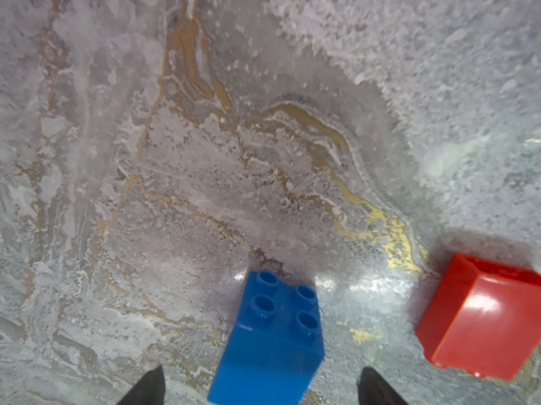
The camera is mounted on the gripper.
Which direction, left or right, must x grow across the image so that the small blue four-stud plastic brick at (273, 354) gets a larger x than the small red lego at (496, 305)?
left

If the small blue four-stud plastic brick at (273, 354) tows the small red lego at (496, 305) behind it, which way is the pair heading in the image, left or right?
left

